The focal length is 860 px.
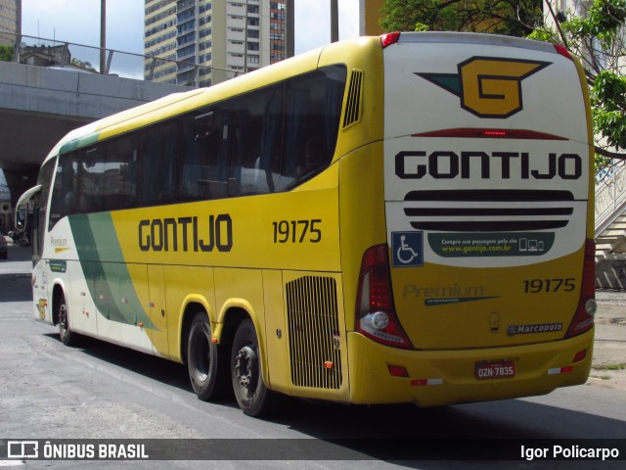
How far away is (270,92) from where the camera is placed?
8.42 metres

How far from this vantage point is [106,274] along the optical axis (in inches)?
500

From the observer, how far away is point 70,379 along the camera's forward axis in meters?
11.3

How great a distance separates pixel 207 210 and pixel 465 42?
3.55 meters

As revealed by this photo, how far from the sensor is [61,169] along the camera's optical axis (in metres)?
14.8

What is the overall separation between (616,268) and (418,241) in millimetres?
17828

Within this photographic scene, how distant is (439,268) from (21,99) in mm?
23402

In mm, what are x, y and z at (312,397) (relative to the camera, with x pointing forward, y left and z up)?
(7434, 4, -1397)

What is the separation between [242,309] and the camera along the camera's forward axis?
8977 millimetres

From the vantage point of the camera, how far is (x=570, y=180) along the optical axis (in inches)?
298

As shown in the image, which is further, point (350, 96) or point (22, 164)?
point (22, 164)

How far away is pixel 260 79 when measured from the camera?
8.62 metres

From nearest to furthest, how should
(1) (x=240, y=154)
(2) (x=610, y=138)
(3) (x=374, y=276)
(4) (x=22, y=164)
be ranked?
(3) (x=374, y=276) < (1) (x=240, y=154) < (2) (x=610, y=138) < (4) (x=22, y=164)

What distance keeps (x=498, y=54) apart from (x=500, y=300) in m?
2.11

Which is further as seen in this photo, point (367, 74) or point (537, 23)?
point (537, 23)

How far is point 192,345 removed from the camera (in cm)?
998

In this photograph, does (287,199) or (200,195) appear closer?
(287,199)

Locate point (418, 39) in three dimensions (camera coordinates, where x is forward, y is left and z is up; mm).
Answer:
(7230, -883, 1638)

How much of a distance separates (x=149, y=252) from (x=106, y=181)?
2058 millimetres

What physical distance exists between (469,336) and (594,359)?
5976 mm

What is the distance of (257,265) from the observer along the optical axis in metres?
8.38

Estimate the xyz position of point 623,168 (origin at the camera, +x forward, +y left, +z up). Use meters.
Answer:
(23.97, -8.64, 1.84)

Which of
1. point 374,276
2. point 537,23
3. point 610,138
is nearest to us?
point 374,276
